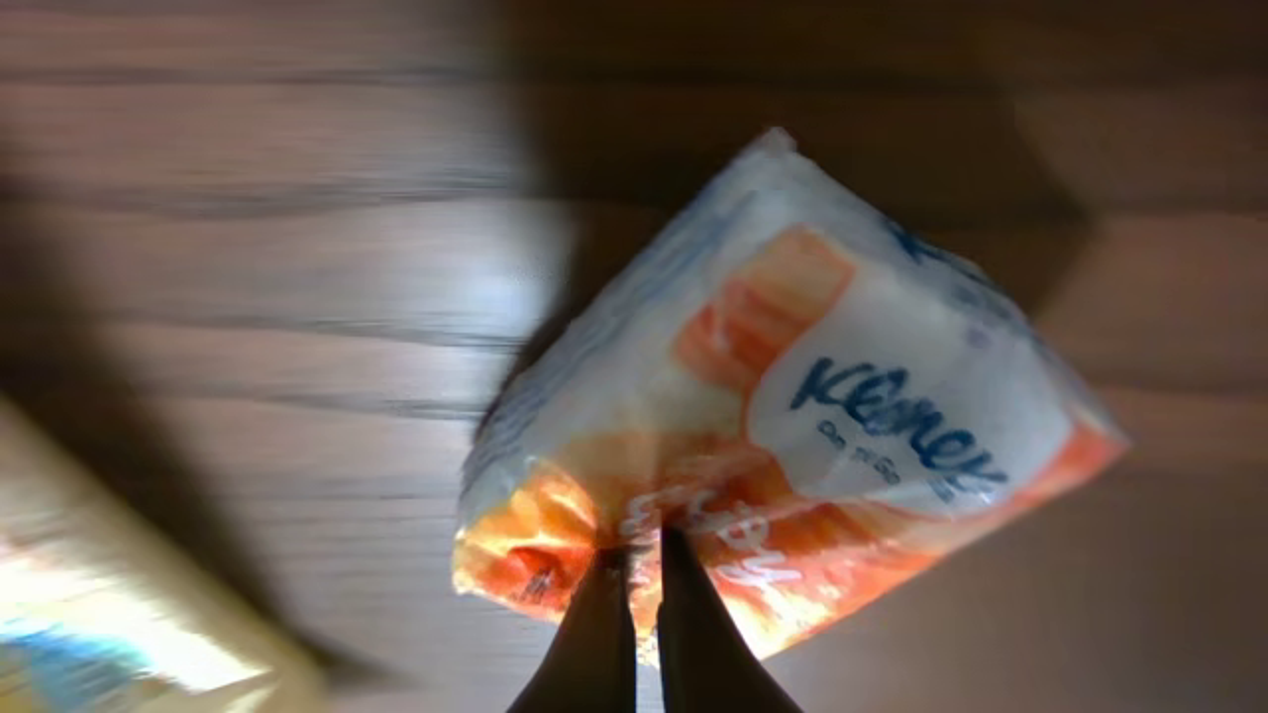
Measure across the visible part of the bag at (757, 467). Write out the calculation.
Actual size ≈ 5.8 cm
Edge pixels: (592, 303), (882, 592)
Size in the image = √((882 - 592)² + (592 - 303)²) = 409 px
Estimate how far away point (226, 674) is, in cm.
12.6
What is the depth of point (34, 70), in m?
0.08
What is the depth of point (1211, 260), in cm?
8.5
